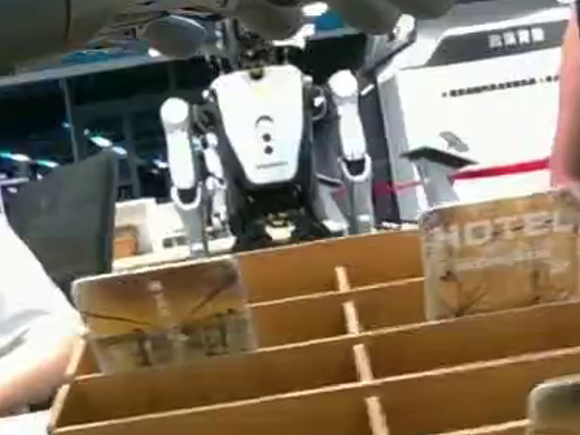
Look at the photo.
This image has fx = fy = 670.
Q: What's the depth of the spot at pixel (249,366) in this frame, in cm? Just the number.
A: 21.4
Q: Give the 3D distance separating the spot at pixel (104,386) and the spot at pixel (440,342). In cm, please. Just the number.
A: 10.8
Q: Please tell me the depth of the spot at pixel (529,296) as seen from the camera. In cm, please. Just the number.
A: 22.2
